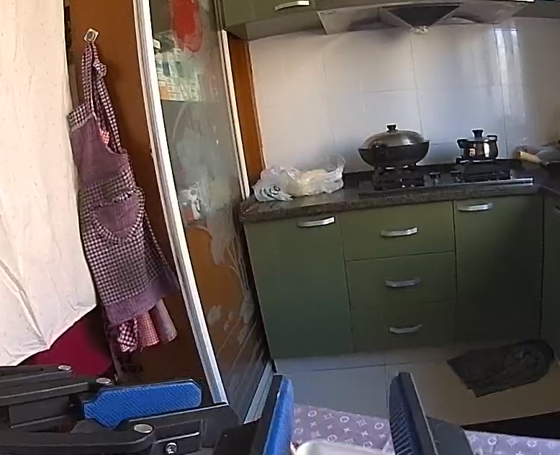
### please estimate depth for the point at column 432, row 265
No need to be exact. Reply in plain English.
About 6 ft.

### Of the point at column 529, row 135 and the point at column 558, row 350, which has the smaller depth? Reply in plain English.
The point at column 558, row 350 is nearer the lens.

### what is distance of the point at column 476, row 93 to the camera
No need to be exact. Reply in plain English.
7 ft, roughly.

